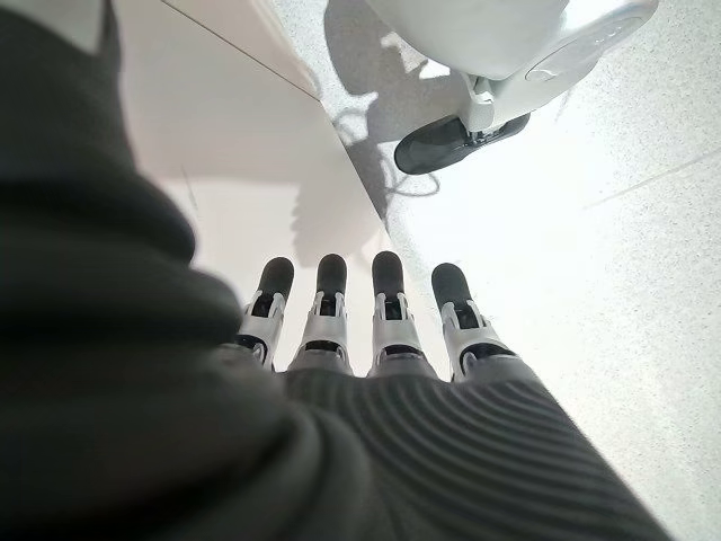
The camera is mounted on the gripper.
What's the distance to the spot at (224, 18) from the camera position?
Around 0.286 metres.
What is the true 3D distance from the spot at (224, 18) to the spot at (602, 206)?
Around 0.504 metres.
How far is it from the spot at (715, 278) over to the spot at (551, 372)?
Around 0.240 metres.
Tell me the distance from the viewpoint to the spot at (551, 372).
Around 0.510 metres.
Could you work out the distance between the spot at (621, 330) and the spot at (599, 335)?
Around 0.027 metres.
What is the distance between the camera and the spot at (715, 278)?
Around 0.431 metres.
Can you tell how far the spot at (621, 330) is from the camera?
Around 0.474 metres.
